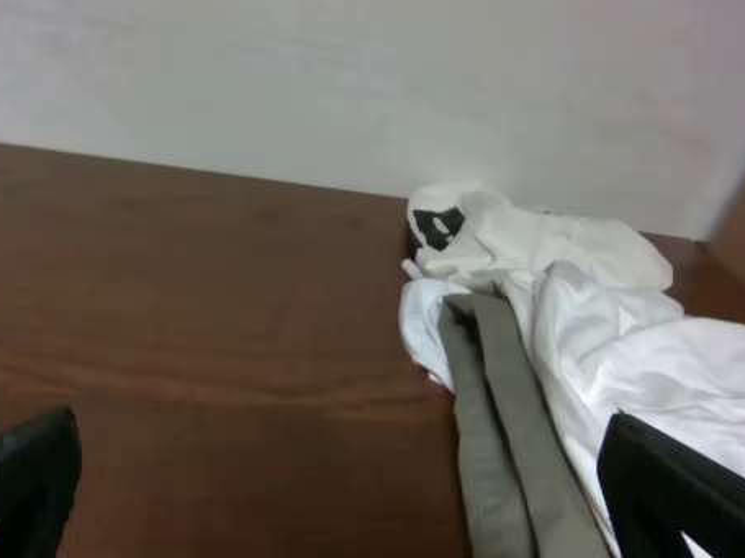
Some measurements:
Euclidean distance, fingertips → the grey-beige garment at (505, 427)? In m, please.

Approximately 0.209 meters

Euclidean distance, fingertips → the white cloth at (721, 380)? In m, please.

Approximately 0.324 meters

